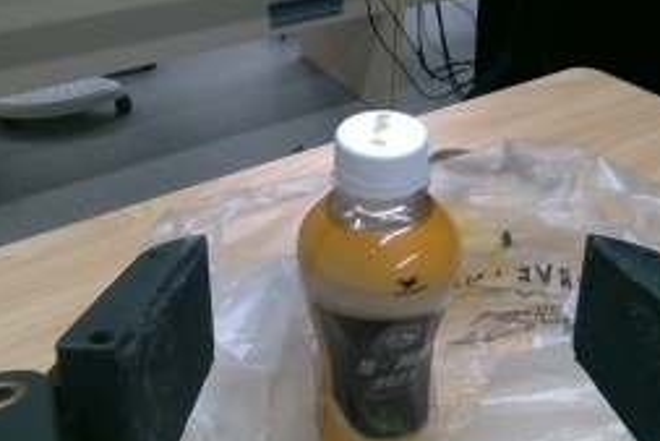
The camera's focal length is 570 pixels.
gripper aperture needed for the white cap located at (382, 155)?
That'd be about 2.8 cm.
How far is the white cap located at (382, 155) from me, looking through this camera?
About 16.7 cm from the camera.
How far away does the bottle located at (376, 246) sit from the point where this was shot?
Around 18.1 cm.
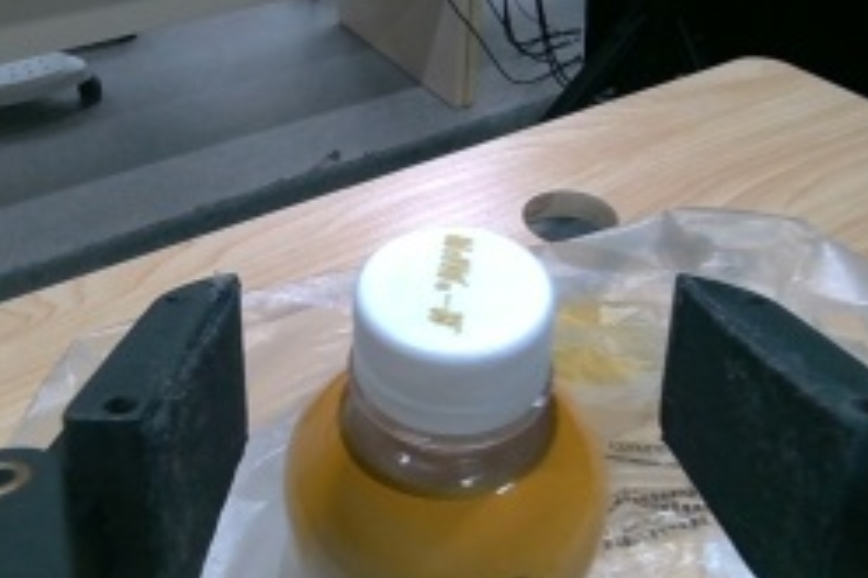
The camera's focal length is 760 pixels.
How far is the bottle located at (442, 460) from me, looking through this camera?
About 11.3 cm from the camera.
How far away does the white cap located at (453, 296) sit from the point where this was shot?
Around 10.8 cm.
